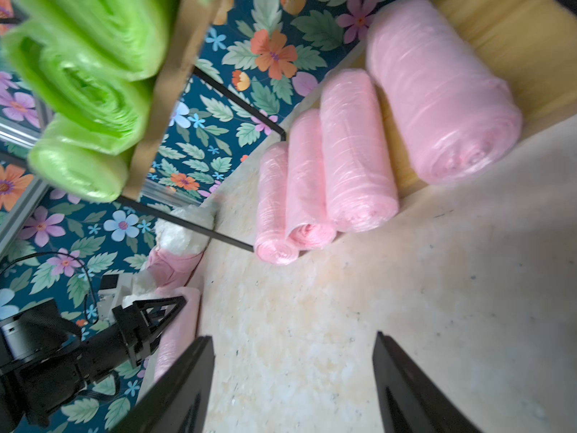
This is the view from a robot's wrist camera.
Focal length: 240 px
[request] Work out how far point (x=78, y=160) is from the camera's viewpoint. I need it in centimeters. Reply in plain English.
[reply] The camera is separated from point (x=78, y=160) by 14.4 centimetres.
[request] Q: distance between point (x=330, y=196) and point (x=78, y=160)? I need it in centimeters. Reply in plain English.
[reply] Point (x=330, y=196) and point (x=78, y=160) are 16.1 centimetres apart.
[request] How far is point (x=454, y=294) located from point (x=25, y=48)? I need it in centimeters. Reply in plain English.
[reply] From point (x=454, y=294) to point (x=25, y=48) it is 24.4 centimetres.
[request] Give me the range from the camera to point (x=204, y=258). I need it in centimeters. Reply in plain English.
[reply] The estimated depth of point (x=204, y=258) from the camera is 55.1 centimetres.
[request] How far is point (x=25, y=48) from where the picture was taken? I need it in centimeters. Reply in plain English.
[reply] The distance between the lens and point (x=25, y=48) is 10.5 centimetres.
[request] Checking: how far is point (x=366, y=392) from my camera right now? I need it in centimeters. Reply in plain English.
[reply] In this image, the depth of point (x=366, y=392) is roughly 16.4 centimetres.
